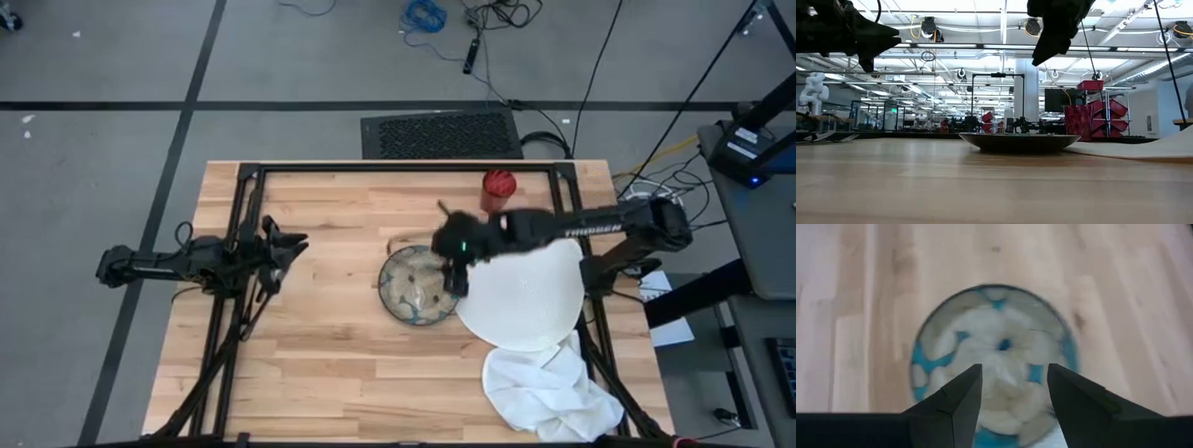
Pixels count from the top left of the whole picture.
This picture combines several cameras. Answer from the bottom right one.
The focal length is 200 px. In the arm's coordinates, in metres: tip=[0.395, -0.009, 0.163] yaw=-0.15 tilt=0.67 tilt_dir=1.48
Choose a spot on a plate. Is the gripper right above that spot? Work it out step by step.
Plate: pixel (994, 348)
Spot straight below the gripper: (1009, 388)
Error right in the picture ≈ -0.020 m
Error up in the picture ≈ 0.052 m
Picture right, in the arm's axes = (cos(yaw), sin(yaw)) = (cos(-0.15), sin(-0.15)) = (0.989, -0.149)
Picture up, in the arm's axes = (-sin(yaw), cos(yaw)) = (0.149, 0.989)
Move = error right × picture right + error up × picture up = -0.020 × (0.989, -0.149) + 0.052 × (0.149, 0.989) = (-0.012, 0.054) m
New position = tip + move = (0.395, -0.009) + (-0.012, 0.054) = (0.383, 0.045) m
Length of the move = √((-0.012)² + 0.054²) = 0.055 m
Lined up (within 0.02 m)? 0.055 ≥ 0.02, so no
